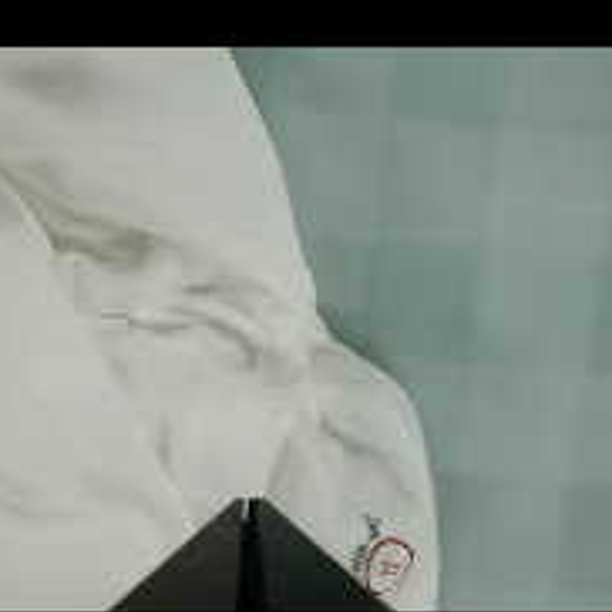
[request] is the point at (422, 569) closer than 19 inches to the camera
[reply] Yes.
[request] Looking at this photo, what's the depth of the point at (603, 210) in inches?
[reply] 11.0
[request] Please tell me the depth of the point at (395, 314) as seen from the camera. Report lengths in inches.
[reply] 11.0
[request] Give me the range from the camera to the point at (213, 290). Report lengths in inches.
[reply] 10.9
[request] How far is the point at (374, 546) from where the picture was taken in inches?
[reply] 11.2
